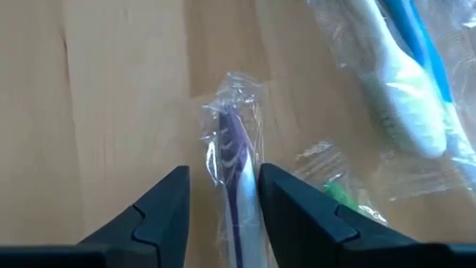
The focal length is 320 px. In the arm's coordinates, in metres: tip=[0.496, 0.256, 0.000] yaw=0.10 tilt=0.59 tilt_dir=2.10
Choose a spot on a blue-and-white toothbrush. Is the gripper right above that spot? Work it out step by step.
Blue-and-white toothbrush: at (393, 3)
Going straight down, the gripper lands at: (231, 174)
Error right in the image ≈ 0.051 m
Error up in the image ≈ 0.048 m
Image right, in the arm's axes = (cos(yaw), sin(yaw)) = (cos(0.10), sin(0.10)) = (0.995, 0.100)
Image up, in the arm's axes = (-sin(yaw), cos(yaw)) = (-0.100, 0.995)
Move = error right × image right + error up × image up = 0.051 × (0.995, 0.100) + 0.048 × (-0.100, 0.995) = (0.046, 0.053) m
New position = tip + move = (0.496, 0.256) + (0.046, 0.053) = (0.542, 0.309) m
Length of the move = √(0.046² + 0.053²) = 0.070 m
Lined up (within 0.02 m)? 0.070 ≥ 0.02, so no
